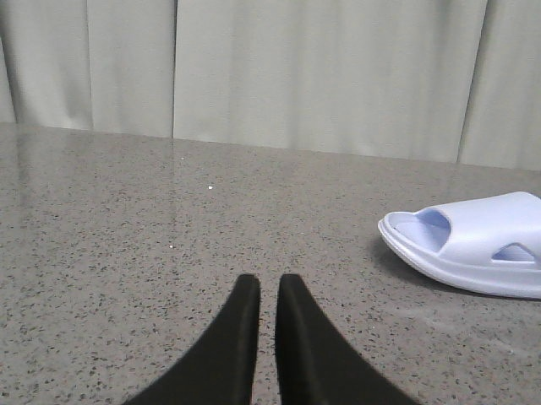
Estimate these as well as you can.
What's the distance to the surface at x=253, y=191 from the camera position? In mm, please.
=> 455
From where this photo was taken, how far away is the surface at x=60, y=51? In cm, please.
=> 59.6
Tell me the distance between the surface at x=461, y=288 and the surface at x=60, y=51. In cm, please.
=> 58.8
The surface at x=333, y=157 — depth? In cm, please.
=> 61.0
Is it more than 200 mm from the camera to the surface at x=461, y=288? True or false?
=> True
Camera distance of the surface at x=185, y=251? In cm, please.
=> 32.5
